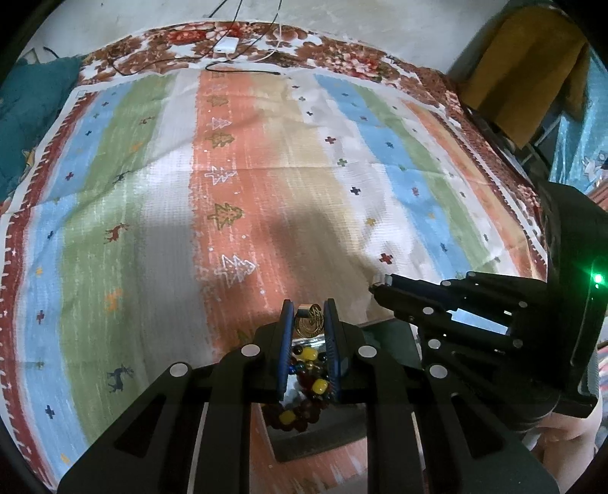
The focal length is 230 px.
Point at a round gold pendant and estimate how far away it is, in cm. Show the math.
Position in the image: (311, 325)
Edges: (308, 304), (308, 338)
Apparent size = 338 - 304 = 34 px
True size ~ 1.9 cm
Depth = focal length * true size / apparent size = 230 * 1.9 / 34 = 12.9 cm
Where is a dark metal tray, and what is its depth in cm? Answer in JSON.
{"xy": [315, 437], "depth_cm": 16.0}
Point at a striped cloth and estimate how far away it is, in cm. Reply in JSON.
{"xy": [266, 190], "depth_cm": 29.3}
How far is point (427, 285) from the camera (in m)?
0.153
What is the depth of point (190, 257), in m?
0.224
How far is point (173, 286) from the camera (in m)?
0.204
